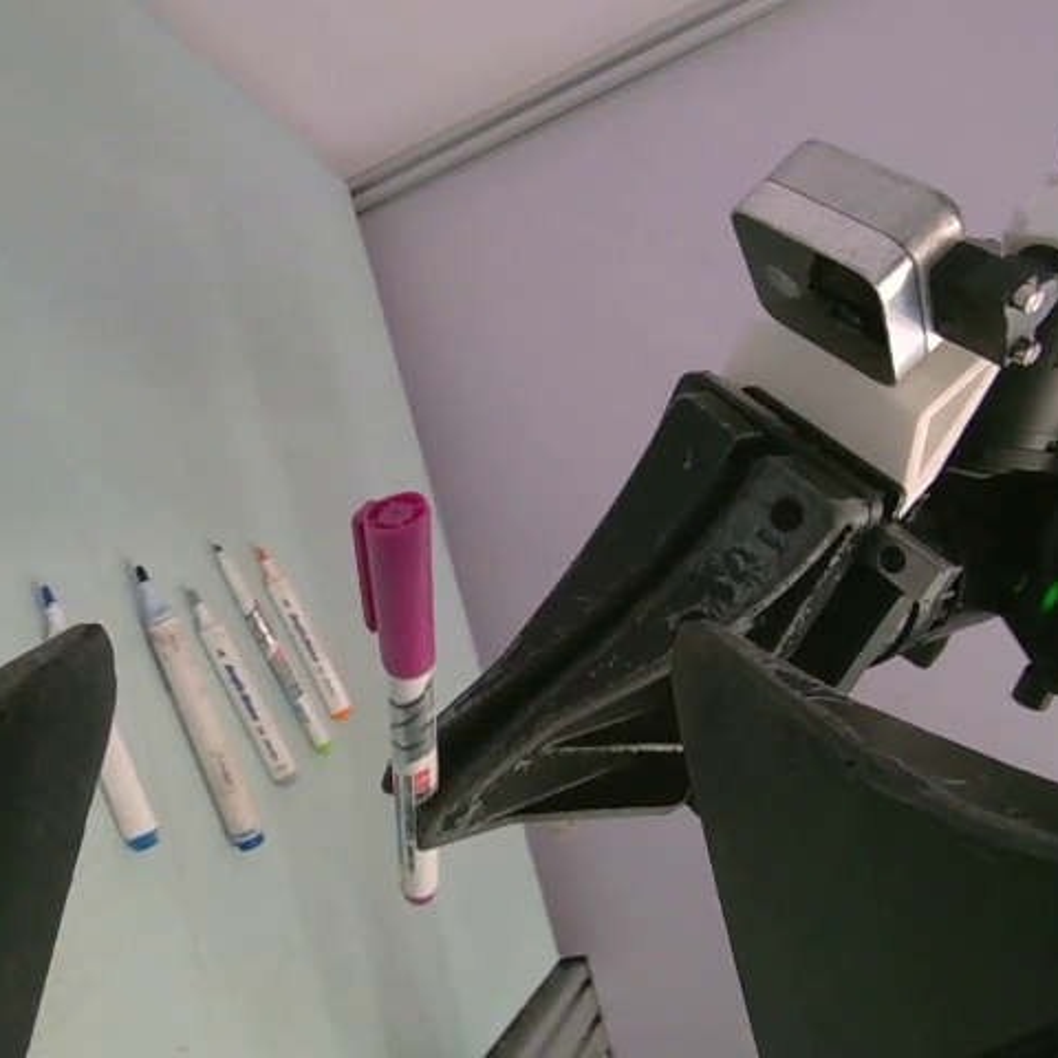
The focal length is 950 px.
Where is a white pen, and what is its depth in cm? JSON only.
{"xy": [210, 629], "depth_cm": 46.4}
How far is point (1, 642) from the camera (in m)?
0.352
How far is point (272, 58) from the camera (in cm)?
69.7
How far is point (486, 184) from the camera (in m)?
0.870
